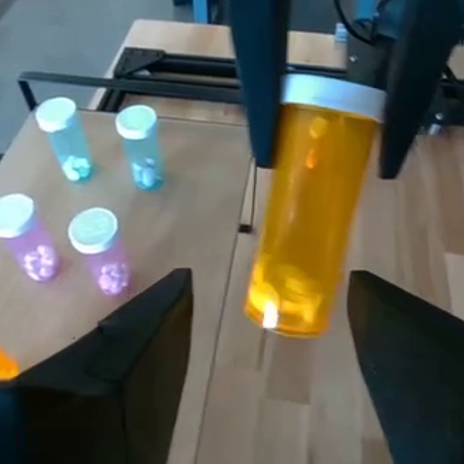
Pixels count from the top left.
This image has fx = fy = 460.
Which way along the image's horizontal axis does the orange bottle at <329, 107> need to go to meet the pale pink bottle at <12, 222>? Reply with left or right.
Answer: Left.
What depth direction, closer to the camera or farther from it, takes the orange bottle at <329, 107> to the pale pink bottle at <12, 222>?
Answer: Farther.
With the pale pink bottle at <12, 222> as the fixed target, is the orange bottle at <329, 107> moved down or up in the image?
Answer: Down.
